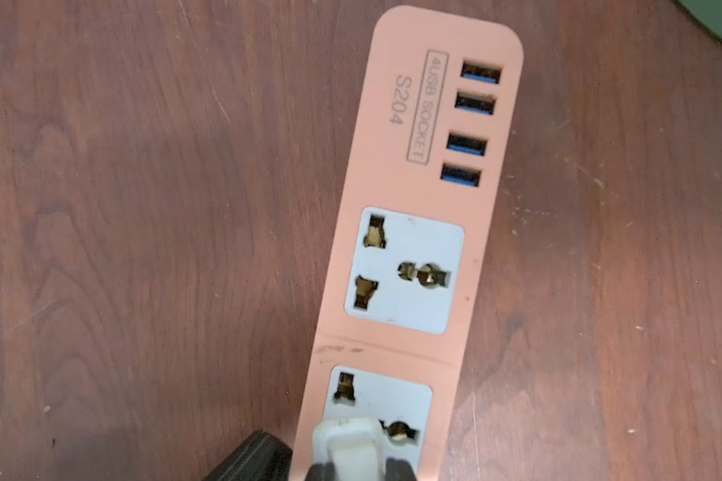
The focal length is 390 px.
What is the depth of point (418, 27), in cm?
11.9
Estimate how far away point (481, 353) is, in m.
0.160
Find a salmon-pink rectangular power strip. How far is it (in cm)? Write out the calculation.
Position in the image: (443, 71)
Opposite edges: (332, 248), (479, 277)
Size in pixels = √((479 - 332)² + (277 - 248)²) = 150 px
Physical size ≈ 4.5 cm
Distance = focal length · physical size / size in pixels = 390 · 4.5 / 150 = 11.7 cm
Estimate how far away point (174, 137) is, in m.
0.165
